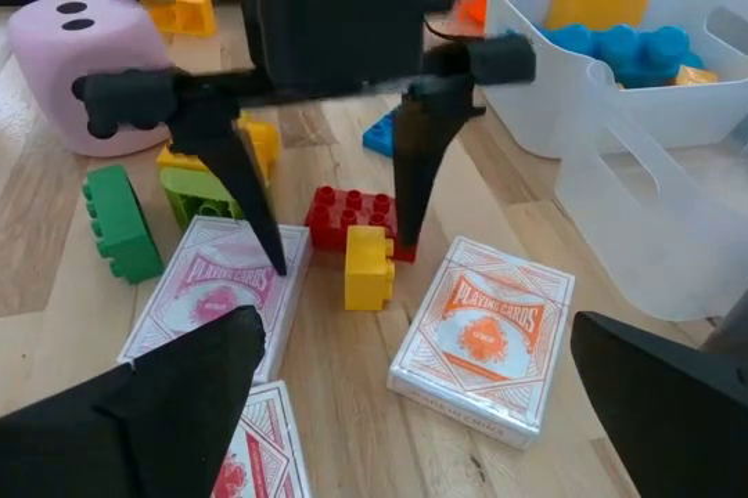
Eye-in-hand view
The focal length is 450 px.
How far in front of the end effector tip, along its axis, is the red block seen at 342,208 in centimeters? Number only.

15.6

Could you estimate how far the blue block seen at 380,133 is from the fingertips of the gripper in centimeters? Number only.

23.6

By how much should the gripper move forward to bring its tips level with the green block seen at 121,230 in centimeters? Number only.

11.6

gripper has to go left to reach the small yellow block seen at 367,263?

Yes

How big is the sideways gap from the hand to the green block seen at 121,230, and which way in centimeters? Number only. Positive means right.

-13.7

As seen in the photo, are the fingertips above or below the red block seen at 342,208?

Below

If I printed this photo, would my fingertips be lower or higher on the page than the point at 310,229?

Lower

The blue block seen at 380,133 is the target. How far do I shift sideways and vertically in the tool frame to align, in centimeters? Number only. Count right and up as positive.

(-0.8, 2.1)

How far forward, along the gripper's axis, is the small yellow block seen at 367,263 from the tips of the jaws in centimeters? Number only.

10.5

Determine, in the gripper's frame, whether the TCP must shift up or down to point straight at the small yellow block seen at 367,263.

down

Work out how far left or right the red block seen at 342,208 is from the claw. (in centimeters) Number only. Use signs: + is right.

-3.0

